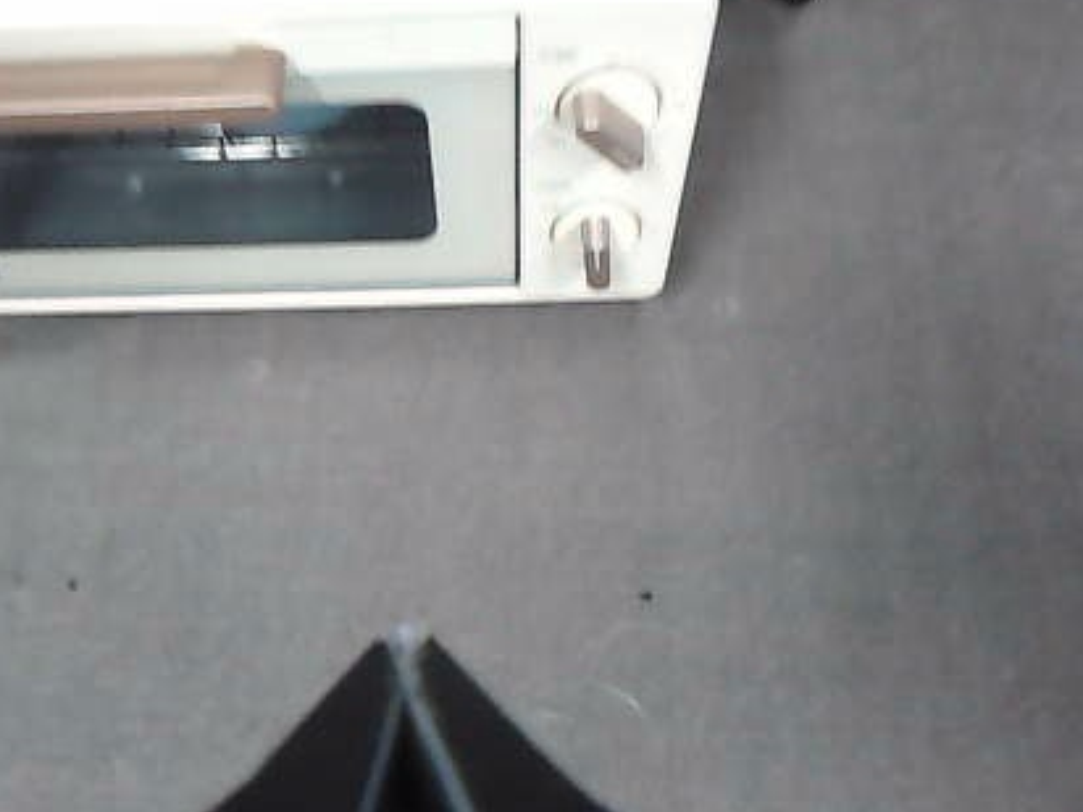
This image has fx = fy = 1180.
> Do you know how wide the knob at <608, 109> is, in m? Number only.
0.03
